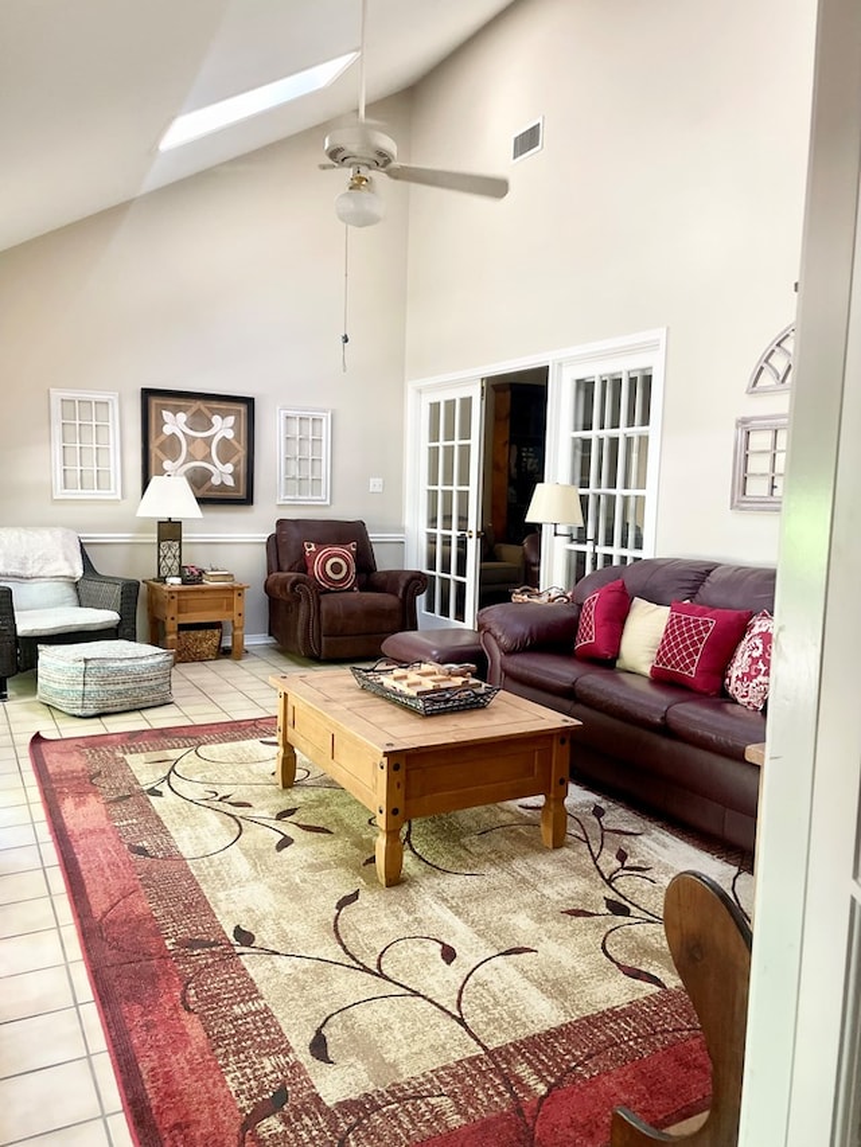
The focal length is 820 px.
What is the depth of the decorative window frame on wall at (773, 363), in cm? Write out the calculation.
Endpoints: (789, 324), (782, 391)
Actual span ≈ 29.8 cm
Span in the image = √((789 - 782)² + (391 - 324)²) = 67 px
Distance from the camera = focal length · actual span / span in the image = 820 · 29.8 / 67 = 364.7 cm
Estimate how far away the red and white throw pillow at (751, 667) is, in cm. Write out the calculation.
Endpoints: (761, 612), (750, 711)
Actual span ≈ 36.5 cm
Span in the image = √((761 - 750)² + (711 - 612)²) = 100 px
Distance from the camera = focal length · actual span / span in the image = 820 · 36.5 / 100 = 299.3 cm
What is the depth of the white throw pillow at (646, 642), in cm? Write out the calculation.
Endpoints: (651, 602), (630, 673)
Actual span ≈ 31.9 cm
Span in the image = √((651 - 630)² + (673 - 602)²) = 74 px
Distance from the camera = focal length · actual span / span in the image = 820 · 31.9 / 74 = 353.5 cm
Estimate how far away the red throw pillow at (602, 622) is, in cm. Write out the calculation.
Endpoints: (616, 580), (598, 663)
Actual span ≈ 38.7 cm
Span in the image = √((616 - 598)² + (663 - 580)²) = 85 px
Distance from the camera = focal length · actual span / span in the image = 820 · 38.7 / 85 = 373.3 cm
